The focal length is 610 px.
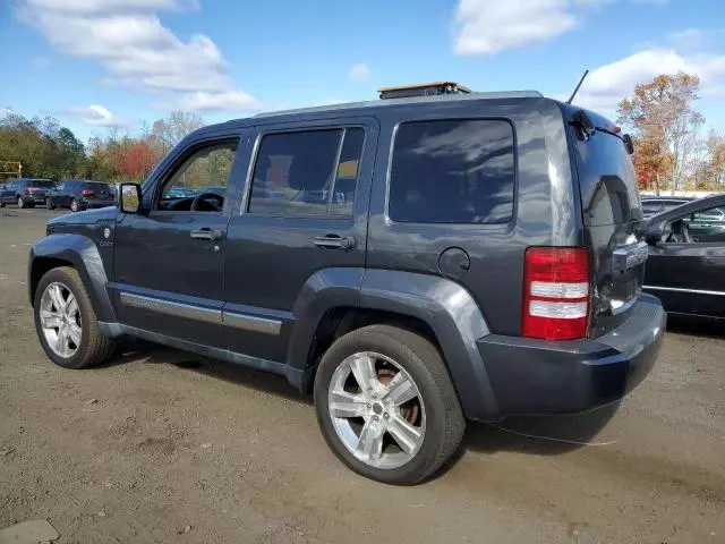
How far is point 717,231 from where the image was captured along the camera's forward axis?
20.4ft

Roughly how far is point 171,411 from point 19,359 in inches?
78.0

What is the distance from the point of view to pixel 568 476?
3326 millimetres

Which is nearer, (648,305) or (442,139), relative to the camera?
(442,139)

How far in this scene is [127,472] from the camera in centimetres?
330

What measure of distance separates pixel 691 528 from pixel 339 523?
162 centimetres

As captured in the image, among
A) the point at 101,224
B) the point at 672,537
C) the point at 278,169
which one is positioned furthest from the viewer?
the point at 101,224

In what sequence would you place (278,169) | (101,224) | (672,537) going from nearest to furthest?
(672,537) → (278,169) → (101,224)

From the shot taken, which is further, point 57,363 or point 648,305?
point 57,363

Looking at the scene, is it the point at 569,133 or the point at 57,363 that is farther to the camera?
the point at 57,363

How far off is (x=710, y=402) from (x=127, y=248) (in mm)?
4409

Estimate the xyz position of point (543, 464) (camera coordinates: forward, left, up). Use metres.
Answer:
(3.48, -1.03, -1.09)

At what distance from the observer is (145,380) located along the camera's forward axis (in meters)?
4.84

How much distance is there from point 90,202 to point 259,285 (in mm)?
31527

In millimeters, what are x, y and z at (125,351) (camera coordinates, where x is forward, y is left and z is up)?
(5590, 2162, -728)

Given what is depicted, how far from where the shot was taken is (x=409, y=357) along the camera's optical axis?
304cm

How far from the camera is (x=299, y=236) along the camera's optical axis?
3.49m

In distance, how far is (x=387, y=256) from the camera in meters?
3.15

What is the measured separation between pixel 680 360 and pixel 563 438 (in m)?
2.34

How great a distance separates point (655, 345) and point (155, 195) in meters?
3.43

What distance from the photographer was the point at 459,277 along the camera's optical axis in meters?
2.94

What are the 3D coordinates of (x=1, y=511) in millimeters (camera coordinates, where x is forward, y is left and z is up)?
(2885, 1696, -1126)

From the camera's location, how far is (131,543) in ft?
8.77
